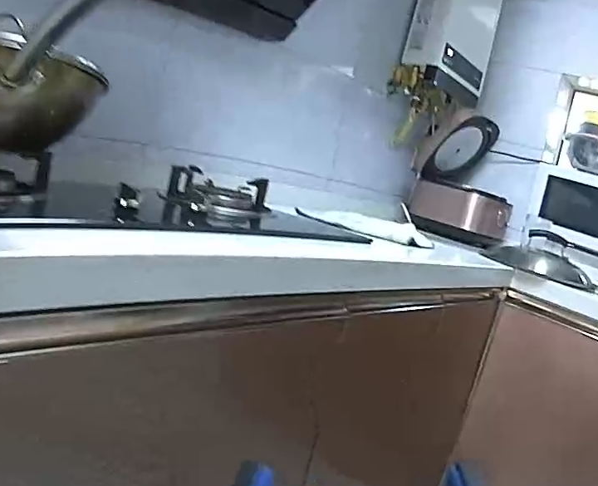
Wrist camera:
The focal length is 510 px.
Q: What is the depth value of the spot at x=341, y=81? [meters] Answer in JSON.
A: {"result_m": 1.369}
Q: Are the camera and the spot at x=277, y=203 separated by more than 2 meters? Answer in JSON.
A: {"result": false}
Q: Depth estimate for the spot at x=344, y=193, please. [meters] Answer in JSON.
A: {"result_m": 1.499}
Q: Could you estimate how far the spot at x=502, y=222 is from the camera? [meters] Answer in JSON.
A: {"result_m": 1.481}
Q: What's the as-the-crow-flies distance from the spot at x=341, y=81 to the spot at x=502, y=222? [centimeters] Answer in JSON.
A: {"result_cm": 64.2}
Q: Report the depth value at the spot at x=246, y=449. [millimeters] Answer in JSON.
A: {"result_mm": 583}
